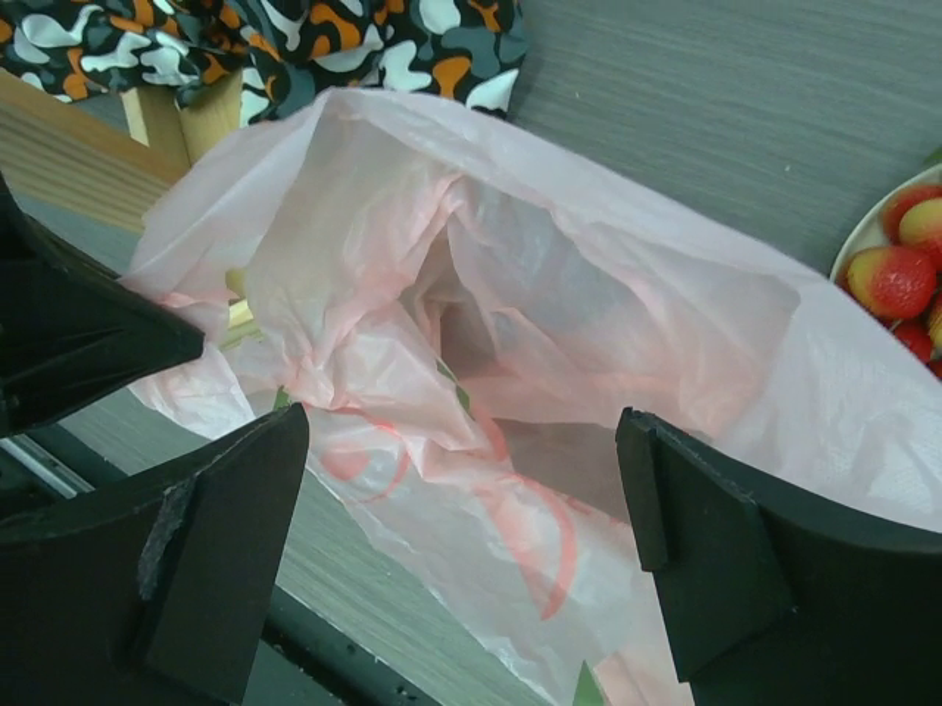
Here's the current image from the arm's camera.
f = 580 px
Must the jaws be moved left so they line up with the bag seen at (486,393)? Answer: No.
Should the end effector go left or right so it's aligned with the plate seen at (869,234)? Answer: right
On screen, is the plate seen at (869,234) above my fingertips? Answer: Yes.
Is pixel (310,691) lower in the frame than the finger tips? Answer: Yes.
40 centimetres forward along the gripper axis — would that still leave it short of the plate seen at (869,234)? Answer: No.
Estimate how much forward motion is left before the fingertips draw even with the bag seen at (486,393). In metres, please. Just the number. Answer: 0.144
